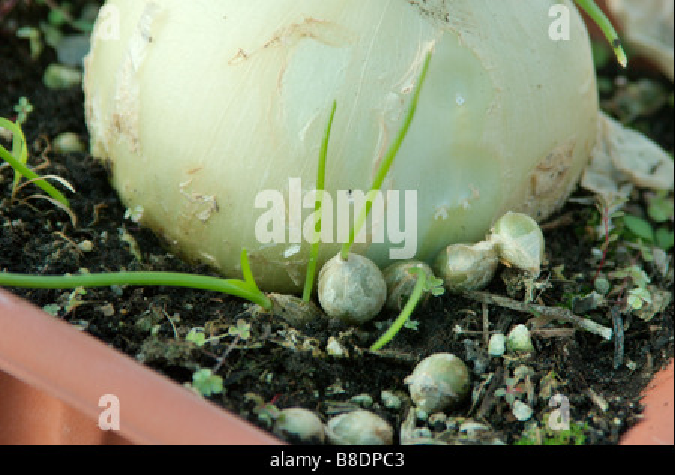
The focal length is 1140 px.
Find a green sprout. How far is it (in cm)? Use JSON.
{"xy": [387, 161], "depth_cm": 20.4}
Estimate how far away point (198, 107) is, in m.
0.222
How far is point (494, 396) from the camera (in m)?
0.215
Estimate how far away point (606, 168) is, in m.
0.282
